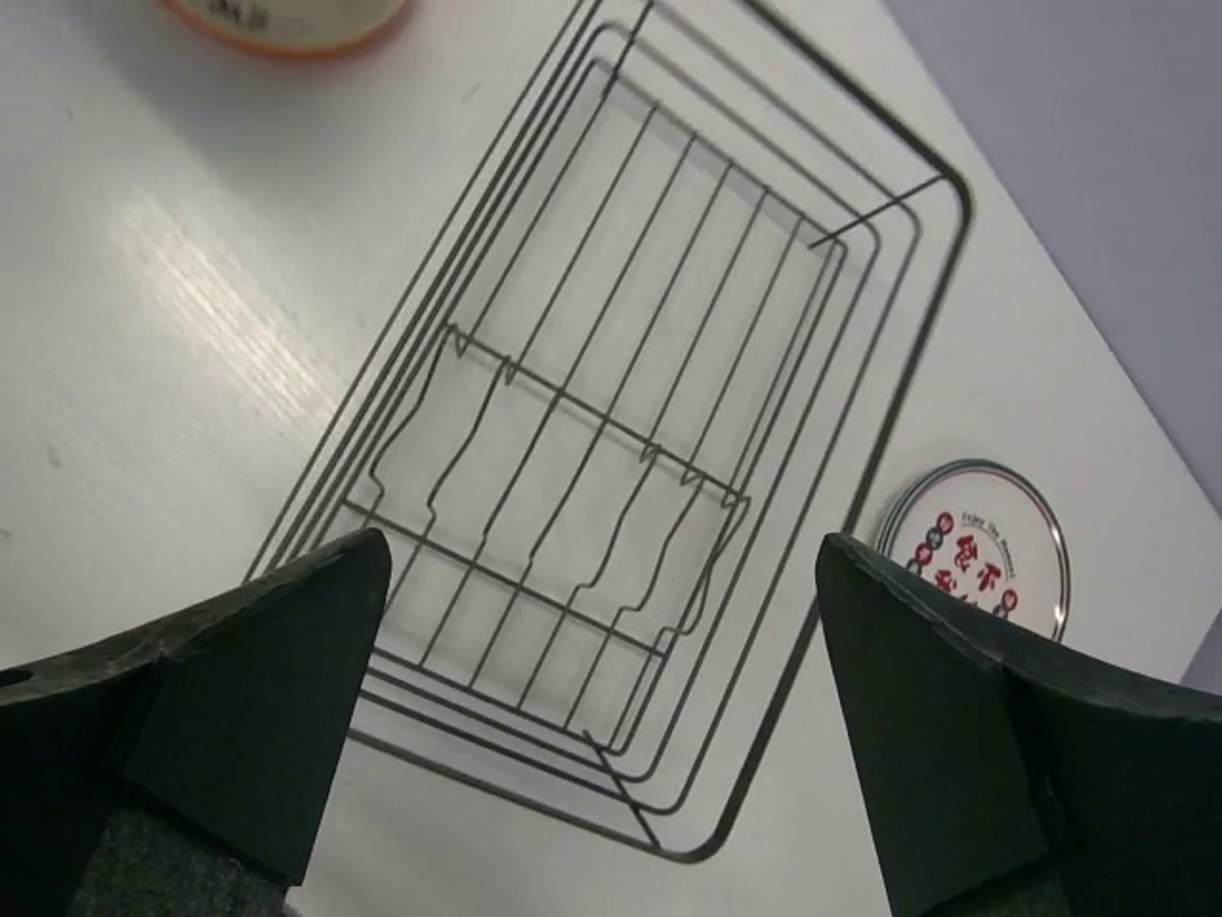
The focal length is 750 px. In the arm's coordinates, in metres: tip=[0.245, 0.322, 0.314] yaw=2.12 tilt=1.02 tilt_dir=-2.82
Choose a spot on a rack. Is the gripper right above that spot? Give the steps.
Rack: at (631, 386)
Going straight down, the gripper lands at: (444, 538)
Error right in the picture ≈ 0.111 m
Error up in the picture ≈ 0.093 m
Picture right, in the arm's axes = (cos(yaw), sin(yaw)) = (cos(2.12), sin(2.12)) = (-0.522, 0.853)
Picture up, in the arm's axes = (-sin(yaw), cos(yaw)) = (-0.853, -0.522)
Move = error right * picture right + error up * picture up = 0.111 * (-0.522, 0.853) + 0.093 * (-0.853, -0.522) = (-0.137, 0.046) m
Goal = tip + move = (0.245, 0.322) + (-0.137, 0.046) = (0.108, 0.368) m
Length of the move = sqrt((-0.137)^2 + 0.046^2) = 0.145 m
Lined up (within 0.02 m)? 0.145 >= 0.02, so no
